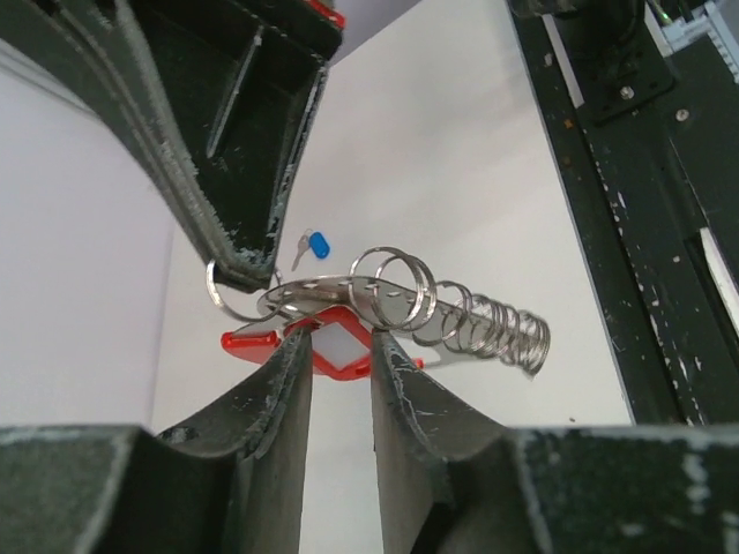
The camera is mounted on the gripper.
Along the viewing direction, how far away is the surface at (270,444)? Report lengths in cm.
6.7 cm from the camera.
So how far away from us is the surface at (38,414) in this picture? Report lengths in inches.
Looks like 26.7 in.
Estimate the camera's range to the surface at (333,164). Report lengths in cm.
That's 72.2 cm.
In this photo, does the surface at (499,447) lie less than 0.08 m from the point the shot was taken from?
yes
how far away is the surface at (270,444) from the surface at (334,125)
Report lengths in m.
About 0.730 m.
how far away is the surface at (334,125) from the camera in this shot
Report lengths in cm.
Looks like 75.1 cm.
